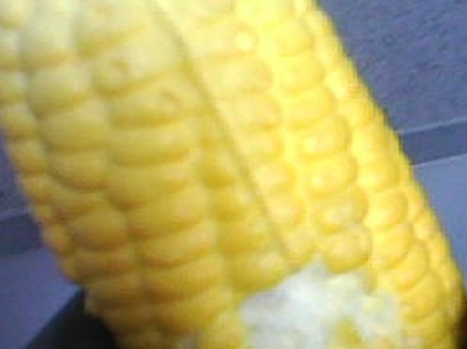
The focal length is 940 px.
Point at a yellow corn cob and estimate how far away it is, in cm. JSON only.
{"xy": [185, 186], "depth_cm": 9.3}
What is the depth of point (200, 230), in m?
0.094
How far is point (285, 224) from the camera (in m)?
0.095
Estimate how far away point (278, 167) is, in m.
0.096
